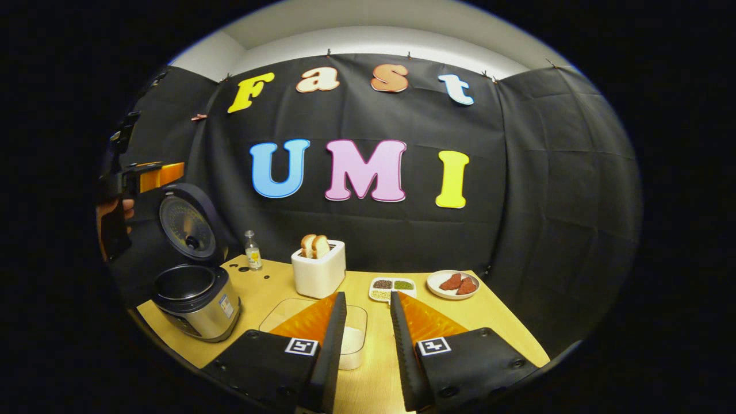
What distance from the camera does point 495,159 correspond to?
2.580ft

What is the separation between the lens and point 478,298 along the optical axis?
0.47m

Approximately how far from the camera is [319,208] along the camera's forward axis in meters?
0.80

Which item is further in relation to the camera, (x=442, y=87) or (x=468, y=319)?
(x=442, y=87)

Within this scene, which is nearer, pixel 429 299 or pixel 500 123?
pixel 429 299

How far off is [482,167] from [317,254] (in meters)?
0.87

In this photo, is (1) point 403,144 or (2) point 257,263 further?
(1) point 403,144

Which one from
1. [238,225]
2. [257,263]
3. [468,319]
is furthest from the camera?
[238,225]

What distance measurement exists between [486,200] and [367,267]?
708 mm

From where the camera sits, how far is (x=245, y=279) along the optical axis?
0.55 meters

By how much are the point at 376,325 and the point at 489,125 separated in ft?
3.80

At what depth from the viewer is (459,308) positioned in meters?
0.43

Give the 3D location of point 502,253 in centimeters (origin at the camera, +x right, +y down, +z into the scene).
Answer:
(71.9, 25.9, 78.3)

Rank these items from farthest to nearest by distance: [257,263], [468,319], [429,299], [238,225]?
1. [238,225]
2. [257,263]
3. [429,299]
4. [468,319]

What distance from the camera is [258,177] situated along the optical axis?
2.474 ft

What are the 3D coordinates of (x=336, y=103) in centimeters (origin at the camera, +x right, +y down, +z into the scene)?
(-16.4, -59.8, 74.5)

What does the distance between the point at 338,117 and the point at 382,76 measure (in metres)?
0.38

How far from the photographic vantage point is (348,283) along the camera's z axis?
2.077ft

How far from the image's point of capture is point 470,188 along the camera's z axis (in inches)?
31.37

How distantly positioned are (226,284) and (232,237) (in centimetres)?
57.4

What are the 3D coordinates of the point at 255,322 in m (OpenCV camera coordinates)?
(-0.302, 0.333, 0.327)

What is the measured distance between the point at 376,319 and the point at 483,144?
3.286 ft

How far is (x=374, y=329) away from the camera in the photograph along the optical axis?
0.38 m
